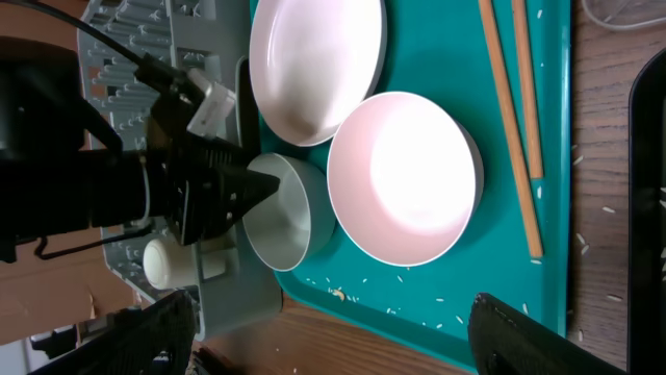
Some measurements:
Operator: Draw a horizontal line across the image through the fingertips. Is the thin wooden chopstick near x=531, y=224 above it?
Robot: yes
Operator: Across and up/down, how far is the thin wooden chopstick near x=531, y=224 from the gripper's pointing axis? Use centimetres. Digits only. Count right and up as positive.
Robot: (12.6, -3.8)
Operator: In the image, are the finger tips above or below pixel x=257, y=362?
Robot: above
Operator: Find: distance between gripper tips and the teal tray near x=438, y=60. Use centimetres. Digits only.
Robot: 21.3
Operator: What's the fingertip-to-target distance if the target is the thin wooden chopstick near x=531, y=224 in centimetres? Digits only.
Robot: 17.2
